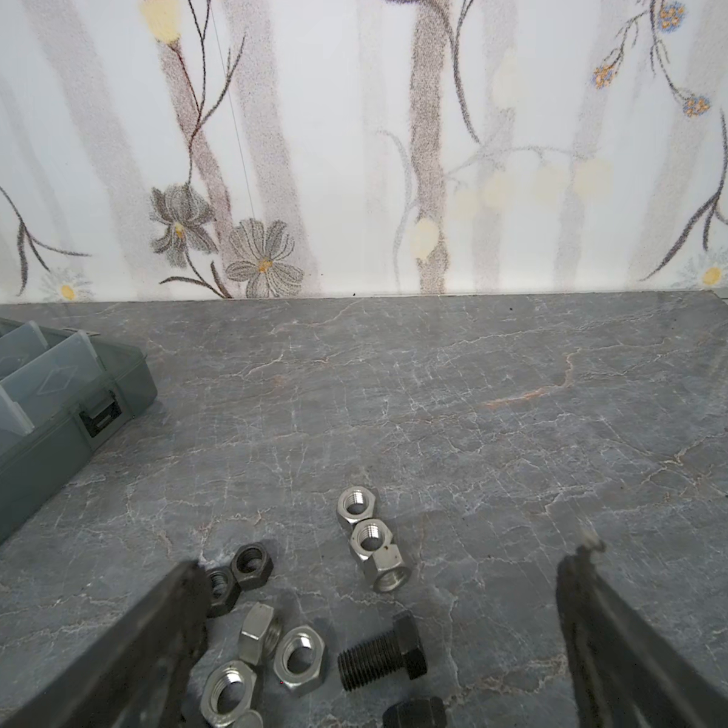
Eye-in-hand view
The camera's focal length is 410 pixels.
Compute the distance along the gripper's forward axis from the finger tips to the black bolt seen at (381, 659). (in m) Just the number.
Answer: 0.051
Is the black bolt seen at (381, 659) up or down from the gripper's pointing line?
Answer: down
